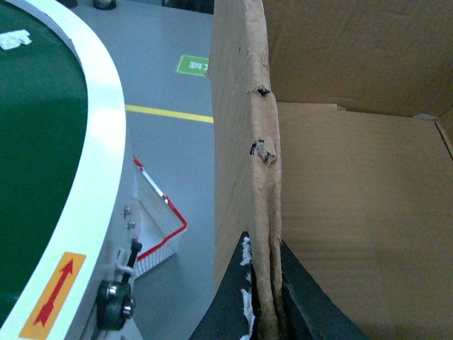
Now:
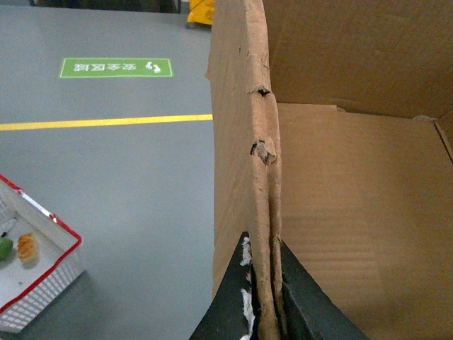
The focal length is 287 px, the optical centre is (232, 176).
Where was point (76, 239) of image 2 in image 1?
[182, 223]
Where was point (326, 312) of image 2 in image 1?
on the gripper
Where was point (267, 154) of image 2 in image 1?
moved
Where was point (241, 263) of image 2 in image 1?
on the gripper
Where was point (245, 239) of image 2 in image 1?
on the gripper
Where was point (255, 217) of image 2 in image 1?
moved
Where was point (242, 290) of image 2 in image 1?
on the gripper
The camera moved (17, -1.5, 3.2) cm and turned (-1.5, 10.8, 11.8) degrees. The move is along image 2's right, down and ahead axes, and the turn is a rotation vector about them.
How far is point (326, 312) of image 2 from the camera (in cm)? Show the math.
Match in image 1: it moves with the camera, so can't triangulate
Depth by eye ≈ 6.3 cm
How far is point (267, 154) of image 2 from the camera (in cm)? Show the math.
Match in image 1: it moved, so can't triangulate
Depth by eye ≈ 8.3 cm
